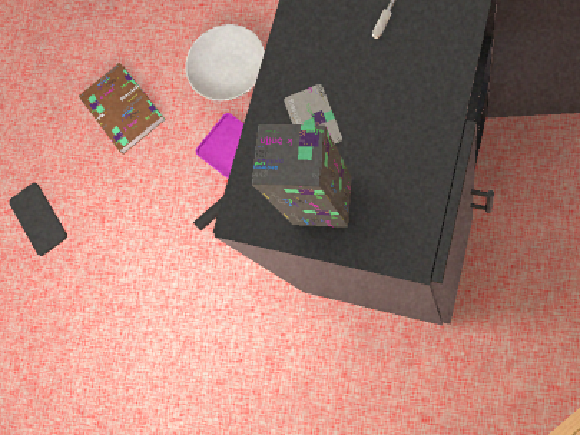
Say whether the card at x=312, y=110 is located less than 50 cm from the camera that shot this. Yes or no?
no
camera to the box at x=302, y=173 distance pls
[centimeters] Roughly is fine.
approximately 75 cm
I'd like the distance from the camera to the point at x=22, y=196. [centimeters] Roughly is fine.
approximately 168 cm
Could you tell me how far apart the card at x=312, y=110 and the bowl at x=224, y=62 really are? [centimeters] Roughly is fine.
approximately 73 cm
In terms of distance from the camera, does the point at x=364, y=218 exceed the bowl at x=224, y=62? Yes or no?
no
